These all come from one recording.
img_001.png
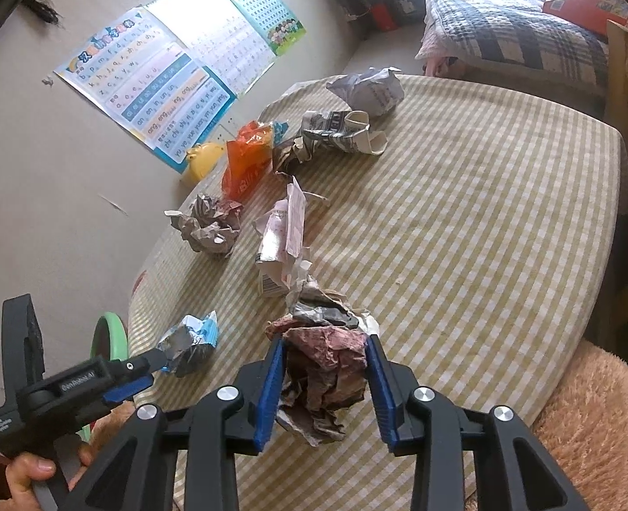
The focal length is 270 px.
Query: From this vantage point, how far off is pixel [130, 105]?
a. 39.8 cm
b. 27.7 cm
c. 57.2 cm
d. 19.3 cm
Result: c
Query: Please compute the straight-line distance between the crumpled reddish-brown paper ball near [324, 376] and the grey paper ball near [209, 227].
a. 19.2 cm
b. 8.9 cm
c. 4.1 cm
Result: a
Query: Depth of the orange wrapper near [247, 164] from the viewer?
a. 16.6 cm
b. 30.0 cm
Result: b
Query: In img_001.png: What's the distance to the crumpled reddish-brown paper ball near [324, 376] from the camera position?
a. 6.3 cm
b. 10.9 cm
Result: b
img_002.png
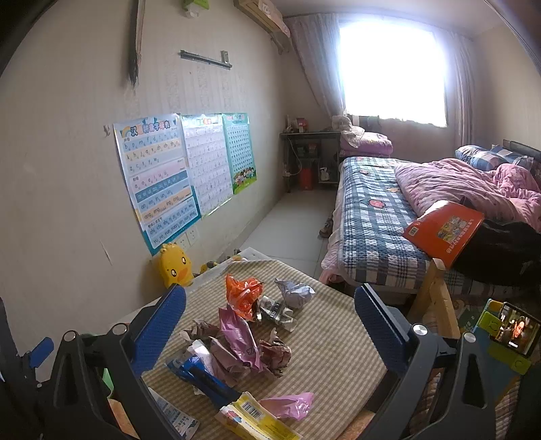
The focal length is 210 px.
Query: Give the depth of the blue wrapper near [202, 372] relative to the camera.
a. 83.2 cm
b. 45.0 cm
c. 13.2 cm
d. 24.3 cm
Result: d
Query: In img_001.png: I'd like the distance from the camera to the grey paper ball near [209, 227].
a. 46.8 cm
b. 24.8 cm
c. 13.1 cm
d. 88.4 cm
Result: b
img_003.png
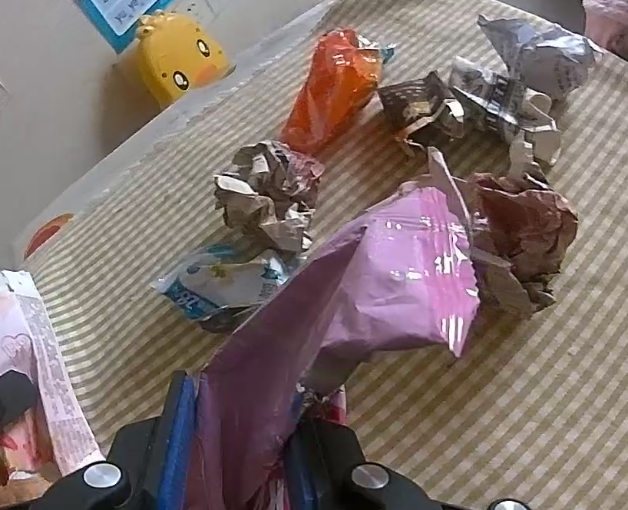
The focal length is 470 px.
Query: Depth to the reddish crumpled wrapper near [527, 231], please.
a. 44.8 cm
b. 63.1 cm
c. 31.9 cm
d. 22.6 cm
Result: d
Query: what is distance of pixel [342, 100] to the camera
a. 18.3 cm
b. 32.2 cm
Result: b
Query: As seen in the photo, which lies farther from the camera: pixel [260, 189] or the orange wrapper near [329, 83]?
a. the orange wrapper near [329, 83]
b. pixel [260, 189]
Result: a
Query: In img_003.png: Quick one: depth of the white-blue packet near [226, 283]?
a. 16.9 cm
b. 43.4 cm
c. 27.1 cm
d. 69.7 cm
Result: c
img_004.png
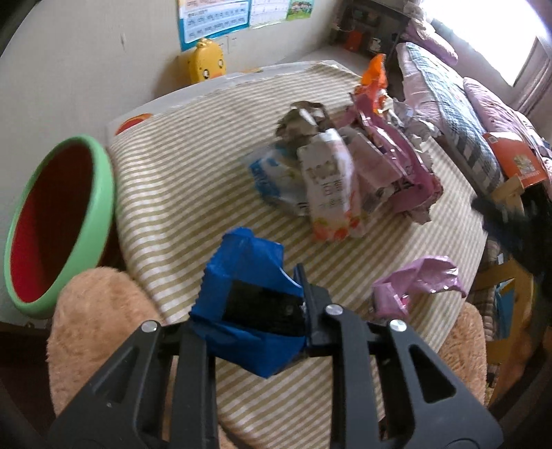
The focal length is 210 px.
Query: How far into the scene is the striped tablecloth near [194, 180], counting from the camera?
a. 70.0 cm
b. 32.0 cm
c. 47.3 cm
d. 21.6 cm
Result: d
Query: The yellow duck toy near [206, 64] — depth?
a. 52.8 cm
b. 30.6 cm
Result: a
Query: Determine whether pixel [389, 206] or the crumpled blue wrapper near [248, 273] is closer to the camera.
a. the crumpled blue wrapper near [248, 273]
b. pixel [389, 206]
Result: a
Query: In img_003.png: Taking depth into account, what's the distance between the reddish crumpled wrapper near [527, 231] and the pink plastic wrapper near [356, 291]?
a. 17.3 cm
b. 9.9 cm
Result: a
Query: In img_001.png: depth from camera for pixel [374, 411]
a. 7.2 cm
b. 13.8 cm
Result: b
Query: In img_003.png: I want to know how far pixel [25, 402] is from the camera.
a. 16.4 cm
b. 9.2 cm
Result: a
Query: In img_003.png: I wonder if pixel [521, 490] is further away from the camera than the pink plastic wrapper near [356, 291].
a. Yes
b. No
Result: a
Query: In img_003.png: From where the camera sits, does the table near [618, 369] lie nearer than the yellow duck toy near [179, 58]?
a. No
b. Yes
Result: b
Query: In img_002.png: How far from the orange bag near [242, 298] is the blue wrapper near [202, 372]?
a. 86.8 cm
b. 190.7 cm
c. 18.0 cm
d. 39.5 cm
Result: c
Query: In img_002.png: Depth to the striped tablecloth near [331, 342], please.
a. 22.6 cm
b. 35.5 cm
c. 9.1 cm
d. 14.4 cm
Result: b
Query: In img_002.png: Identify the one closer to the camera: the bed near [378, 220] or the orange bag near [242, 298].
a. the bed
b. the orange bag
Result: b
